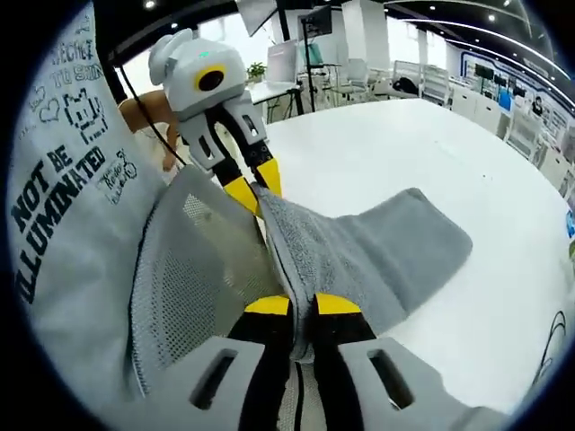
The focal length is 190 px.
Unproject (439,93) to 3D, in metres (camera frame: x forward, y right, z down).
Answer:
(1.759, 2.049, -1.667)

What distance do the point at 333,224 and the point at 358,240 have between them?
0.163 ft

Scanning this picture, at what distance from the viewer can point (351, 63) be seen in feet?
8.893

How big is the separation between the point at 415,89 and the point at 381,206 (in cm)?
265.1

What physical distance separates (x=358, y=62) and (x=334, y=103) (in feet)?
3.292

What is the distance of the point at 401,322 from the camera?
7.40 inches

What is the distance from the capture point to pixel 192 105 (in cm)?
13.6

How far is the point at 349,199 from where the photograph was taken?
1.171ft

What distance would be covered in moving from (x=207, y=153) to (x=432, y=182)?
0.438m

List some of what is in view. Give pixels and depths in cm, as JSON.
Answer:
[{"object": "table", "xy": [404, 144], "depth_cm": 48.1}, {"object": "towel", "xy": [385, 243], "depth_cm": 26.4}]

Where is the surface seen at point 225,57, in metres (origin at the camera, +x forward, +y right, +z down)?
(0.113, -0.059, -0.127)

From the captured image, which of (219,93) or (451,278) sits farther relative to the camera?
(451,278)

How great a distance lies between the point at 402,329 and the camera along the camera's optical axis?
18.2cm

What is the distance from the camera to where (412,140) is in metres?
0.493

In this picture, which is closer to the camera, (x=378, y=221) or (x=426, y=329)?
(x=426, y=329)

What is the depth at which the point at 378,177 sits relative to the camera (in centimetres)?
39.1

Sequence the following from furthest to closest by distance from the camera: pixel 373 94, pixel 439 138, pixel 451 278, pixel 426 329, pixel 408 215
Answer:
pixel 373 94, pixel 439 138, pixel 408 215, pixel 451 278, pixel 426 329

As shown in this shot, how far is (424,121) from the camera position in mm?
607
